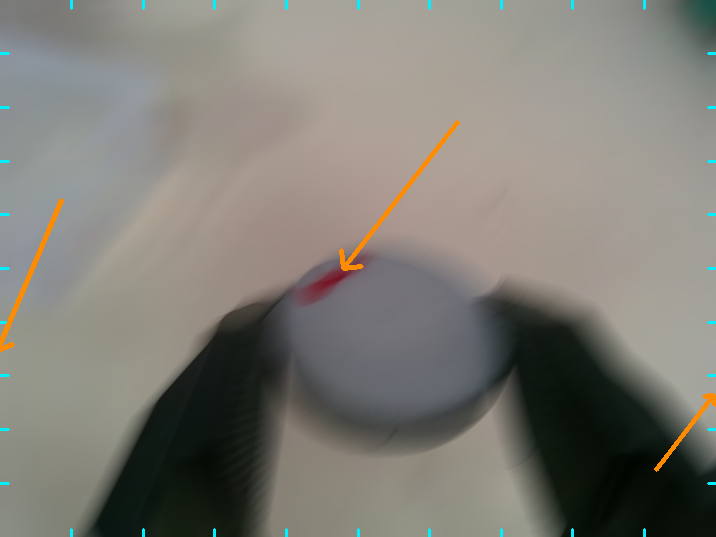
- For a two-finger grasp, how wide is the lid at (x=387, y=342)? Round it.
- 4 cm
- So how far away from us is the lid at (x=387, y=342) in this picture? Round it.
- 9 cm
